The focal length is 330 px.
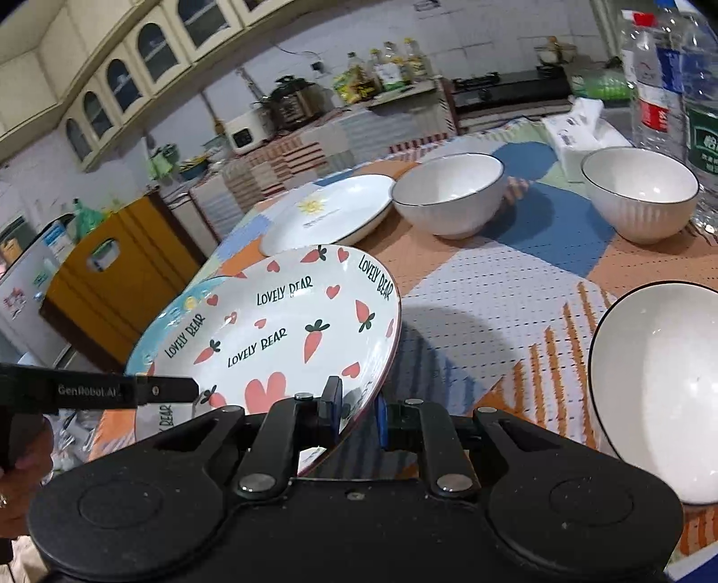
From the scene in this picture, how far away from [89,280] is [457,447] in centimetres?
74.5

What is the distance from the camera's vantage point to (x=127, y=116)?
1400mm

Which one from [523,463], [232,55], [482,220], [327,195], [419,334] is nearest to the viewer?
[523,463]

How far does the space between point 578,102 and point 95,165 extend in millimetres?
2797

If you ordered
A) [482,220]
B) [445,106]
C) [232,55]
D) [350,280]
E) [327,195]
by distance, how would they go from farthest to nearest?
[232,55]
[445,106]
[327,195]
[482,220]
[350,280]

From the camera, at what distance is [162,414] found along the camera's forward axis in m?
0.175

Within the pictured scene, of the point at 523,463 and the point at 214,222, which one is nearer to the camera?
the point at 523,463

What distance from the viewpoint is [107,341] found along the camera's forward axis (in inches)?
21.25

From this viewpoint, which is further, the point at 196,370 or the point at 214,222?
the point at 214,222

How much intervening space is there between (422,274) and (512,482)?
0.871ft

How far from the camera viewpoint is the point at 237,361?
207 millimetres

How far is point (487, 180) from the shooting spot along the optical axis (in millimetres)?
306

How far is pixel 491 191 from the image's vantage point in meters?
0.263

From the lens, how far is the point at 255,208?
72.0cm

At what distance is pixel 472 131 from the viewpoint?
112.4cm

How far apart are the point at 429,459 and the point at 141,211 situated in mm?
816

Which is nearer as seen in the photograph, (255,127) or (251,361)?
(251,361)

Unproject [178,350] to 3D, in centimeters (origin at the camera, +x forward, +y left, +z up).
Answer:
(21.1, 12.3, -2.7)

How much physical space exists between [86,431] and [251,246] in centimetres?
111.9

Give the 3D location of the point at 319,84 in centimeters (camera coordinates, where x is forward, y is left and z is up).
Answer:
(144.0, 17.9, 118.0)

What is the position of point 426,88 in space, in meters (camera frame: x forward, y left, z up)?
(1.064, -0.279, 0.864)

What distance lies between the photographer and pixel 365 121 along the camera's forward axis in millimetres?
1174

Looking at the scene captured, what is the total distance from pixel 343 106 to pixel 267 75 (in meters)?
0.486
